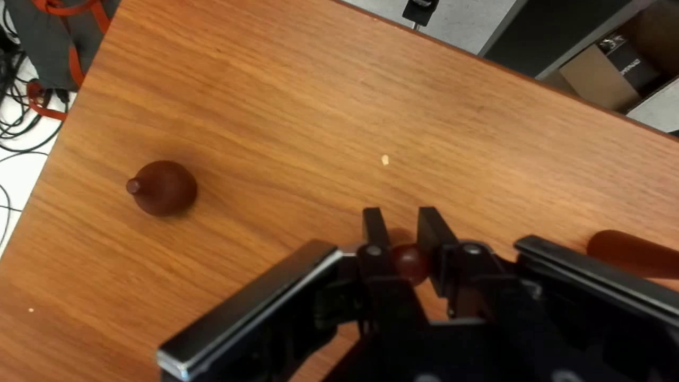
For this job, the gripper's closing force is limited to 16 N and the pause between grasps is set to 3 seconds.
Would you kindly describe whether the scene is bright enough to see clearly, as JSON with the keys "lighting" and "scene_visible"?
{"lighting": "adequate indoor light", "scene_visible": true}
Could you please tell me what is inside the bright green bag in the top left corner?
The bag-like item in the top left corner is dark grey with orange-red straps, not bright green, and its contents can't be seen.
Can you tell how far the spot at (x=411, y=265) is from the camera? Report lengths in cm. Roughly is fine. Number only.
15
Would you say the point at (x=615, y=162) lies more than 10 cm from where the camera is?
yes
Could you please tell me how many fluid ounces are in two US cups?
16 US fluid ounces
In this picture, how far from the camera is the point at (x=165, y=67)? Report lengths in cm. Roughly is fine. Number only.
25
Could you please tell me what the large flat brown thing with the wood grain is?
It looks like a wooden tabletop.
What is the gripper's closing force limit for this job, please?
The gripper's closing force is limited to 16 N.
